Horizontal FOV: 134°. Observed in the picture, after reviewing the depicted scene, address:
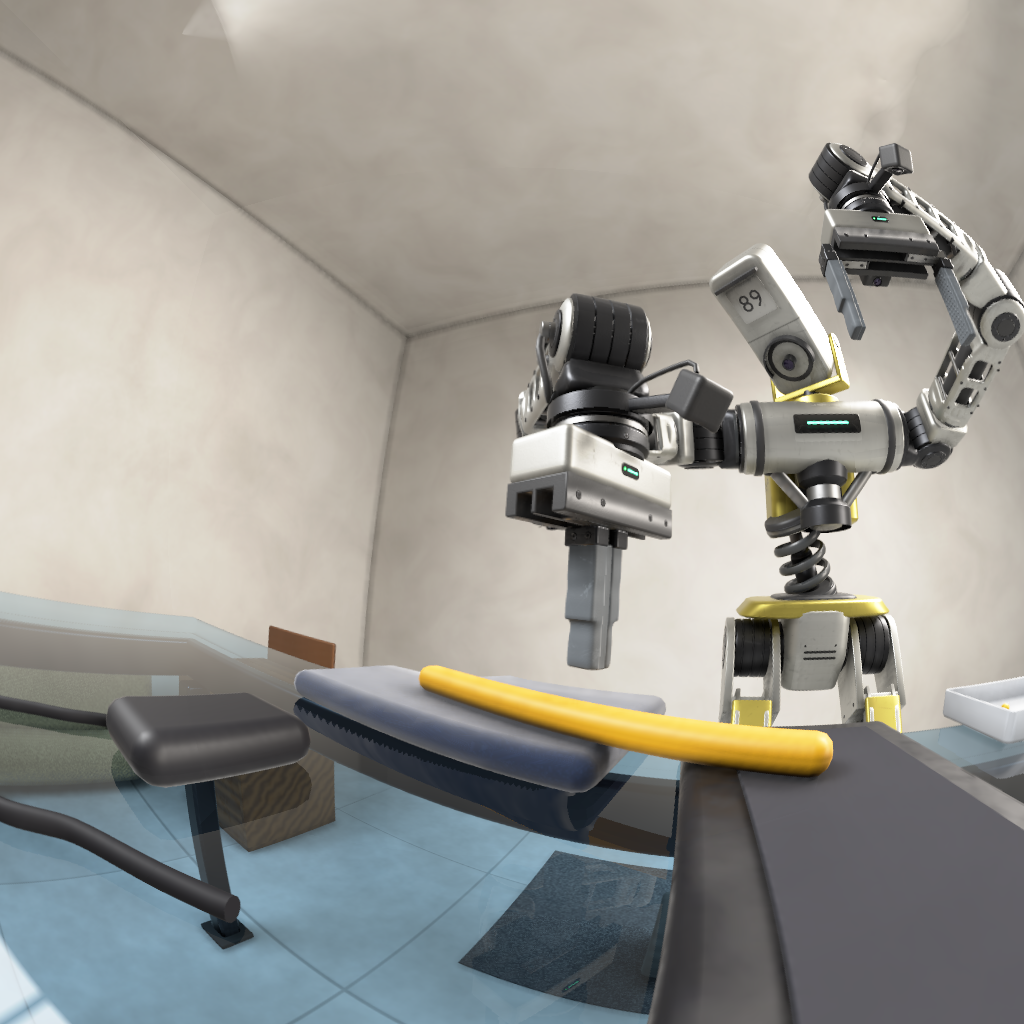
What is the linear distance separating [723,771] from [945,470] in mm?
2174

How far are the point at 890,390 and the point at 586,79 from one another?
1.834 meters

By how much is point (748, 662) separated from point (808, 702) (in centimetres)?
121.3

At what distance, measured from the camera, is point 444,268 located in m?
2.078

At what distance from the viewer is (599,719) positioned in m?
0.222

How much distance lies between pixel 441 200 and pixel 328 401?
1194 mm

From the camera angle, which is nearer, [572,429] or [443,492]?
[572,429]

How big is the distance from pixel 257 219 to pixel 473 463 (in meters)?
1.769

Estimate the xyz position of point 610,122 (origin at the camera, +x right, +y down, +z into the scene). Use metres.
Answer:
(0.362, -1.433, 1.135)

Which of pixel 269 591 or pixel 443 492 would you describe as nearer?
pixel 269 591

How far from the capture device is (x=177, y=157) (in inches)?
42.45

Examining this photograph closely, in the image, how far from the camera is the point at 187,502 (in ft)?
4.761

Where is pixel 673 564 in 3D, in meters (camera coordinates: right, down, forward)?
(0.691, 0.225, 1.782)

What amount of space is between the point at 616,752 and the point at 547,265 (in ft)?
7.480

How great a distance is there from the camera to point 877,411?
52.0cm

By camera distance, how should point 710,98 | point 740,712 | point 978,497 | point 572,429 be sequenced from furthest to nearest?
point 978,497 > point 710,98 > point 740,712 > point 572,429

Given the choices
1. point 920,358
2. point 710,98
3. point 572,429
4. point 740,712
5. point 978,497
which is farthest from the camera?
point 920,358

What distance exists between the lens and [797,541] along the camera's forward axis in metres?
0.639

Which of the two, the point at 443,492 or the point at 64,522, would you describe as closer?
the point at 64,522

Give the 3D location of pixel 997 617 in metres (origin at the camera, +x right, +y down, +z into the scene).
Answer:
(2.152, 0.468, 1.032)

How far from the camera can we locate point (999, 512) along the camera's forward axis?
1104 millimetres

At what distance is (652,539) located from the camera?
1.843 meters

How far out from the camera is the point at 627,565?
1867 millimetres
